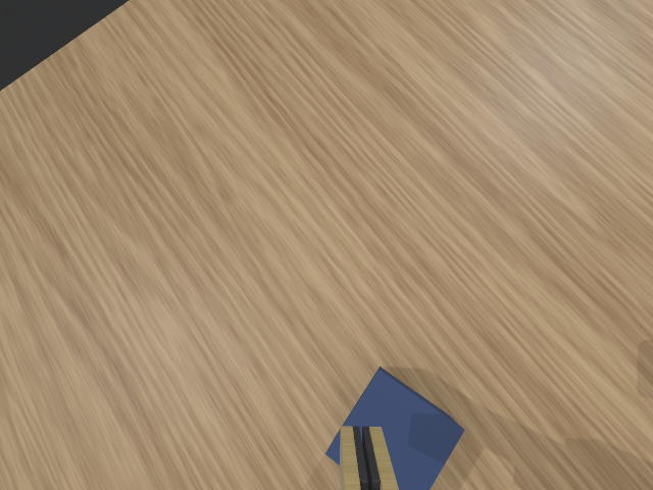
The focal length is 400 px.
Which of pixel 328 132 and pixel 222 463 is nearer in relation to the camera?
pixel 222 463

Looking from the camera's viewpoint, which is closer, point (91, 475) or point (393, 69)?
point (91, 475)

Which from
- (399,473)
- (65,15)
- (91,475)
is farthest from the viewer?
(65,15)

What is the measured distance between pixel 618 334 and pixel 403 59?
183 mm

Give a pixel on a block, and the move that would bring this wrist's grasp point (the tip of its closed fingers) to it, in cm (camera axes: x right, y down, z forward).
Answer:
[404, 430], offset (2.0, 1.1, 3.3)

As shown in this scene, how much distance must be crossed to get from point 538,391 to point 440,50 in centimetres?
19.1

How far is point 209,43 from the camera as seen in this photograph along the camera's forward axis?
0.262m

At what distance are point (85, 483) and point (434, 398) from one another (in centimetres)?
17.8

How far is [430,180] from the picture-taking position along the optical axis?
218 millimetres

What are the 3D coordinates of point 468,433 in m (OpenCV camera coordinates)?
(0.065, 0.086, 0.184)

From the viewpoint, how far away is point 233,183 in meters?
0.234

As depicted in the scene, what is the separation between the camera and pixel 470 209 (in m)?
0.211

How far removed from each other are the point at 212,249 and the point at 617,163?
0.218 m

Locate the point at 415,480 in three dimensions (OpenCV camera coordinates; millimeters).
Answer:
(33, 87, 149)

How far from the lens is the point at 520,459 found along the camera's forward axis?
0.179m

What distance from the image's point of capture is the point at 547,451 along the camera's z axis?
17.8 centimetres

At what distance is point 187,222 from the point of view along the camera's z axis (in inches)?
9.12

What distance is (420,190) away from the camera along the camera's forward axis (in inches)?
8.55
